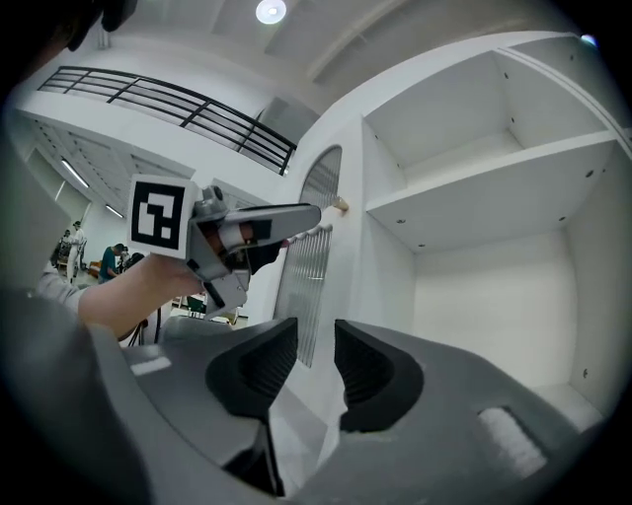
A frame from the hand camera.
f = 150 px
point <323, 118> range from camera: 1.49 m
Distance (point <278, 156>, point <347, 179>): 2.28 m
point <278, 156> depth (from camera): 2.02 m
